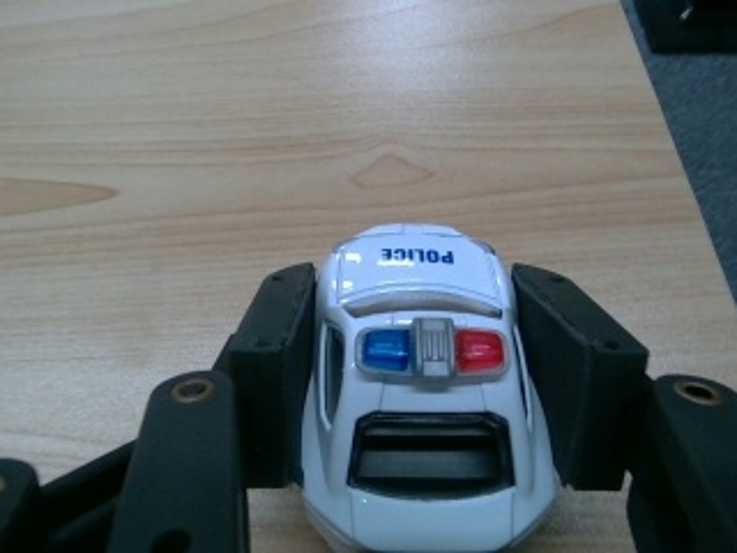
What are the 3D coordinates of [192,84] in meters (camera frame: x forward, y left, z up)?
(0.152, 0.054, 0.059)

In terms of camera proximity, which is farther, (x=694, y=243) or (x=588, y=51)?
(x=588, y=51)

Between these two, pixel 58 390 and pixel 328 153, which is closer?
pixel 58 390

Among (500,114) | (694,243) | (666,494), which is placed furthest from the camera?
(500,114)

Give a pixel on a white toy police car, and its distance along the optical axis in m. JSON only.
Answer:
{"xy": [418, 404], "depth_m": 0.061}

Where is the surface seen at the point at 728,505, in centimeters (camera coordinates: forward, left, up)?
(5.1, -3.7, -2.3)

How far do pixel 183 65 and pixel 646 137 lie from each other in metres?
0.139

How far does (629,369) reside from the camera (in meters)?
0.069

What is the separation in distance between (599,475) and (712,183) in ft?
3.418

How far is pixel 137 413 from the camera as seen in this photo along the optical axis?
0.350 ft

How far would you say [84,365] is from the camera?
11.2 centimetres

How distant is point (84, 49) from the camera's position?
0.524 ft

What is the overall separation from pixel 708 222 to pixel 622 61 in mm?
884

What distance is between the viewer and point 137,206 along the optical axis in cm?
13.1

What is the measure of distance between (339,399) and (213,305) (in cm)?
6.4

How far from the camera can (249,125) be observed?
0.470 ft

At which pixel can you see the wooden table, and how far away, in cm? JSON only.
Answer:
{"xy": [116, 150], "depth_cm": 14.0}

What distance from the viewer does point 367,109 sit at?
0.145 metres

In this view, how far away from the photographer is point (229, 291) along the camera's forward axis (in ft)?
0.392
